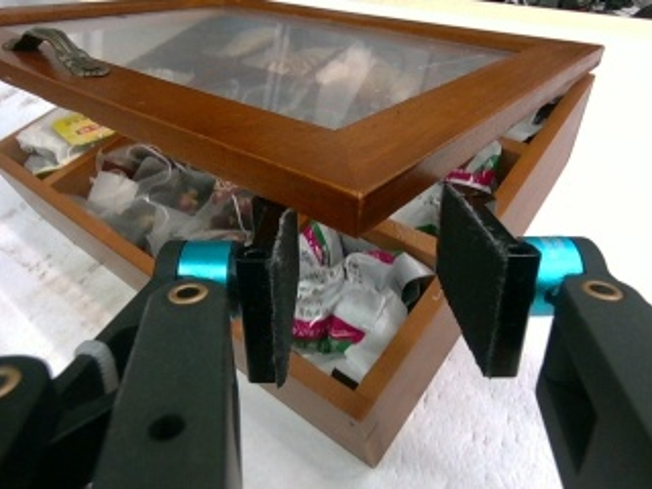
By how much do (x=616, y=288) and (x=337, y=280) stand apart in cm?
9.2

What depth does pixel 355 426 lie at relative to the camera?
4.95 inches

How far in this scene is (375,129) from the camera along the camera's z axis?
11.1 centimetres

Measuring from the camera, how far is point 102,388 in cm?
7.0

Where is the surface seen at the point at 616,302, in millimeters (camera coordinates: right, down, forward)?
(45, 9, 68)

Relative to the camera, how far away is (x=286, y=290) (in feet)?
0.288

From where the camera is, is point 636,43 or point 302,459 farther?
point 636,43

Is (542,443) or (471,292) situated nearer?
(471,292)

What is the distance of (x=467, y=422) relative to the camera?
163 mm

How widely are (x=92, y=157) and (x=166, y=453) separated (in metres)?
0.218

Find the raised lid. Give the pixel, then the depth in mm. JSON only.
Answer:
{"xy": [310, 153], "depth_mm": 97}

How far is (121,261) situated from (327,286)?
0.094 metres

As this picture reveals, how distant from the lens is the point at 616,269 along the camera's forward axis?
0.194 m

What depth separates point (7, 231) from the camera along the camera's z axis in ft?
0.923

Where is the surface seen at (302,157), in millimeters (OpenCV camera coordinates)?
(-5, -19, 95)

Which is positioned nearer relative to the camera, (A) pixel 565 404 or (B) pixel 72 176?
(A) pixel 565 404

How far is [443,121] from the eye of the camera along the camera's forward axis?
0.391 ft

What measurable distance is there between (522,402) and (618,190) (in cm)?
13.0
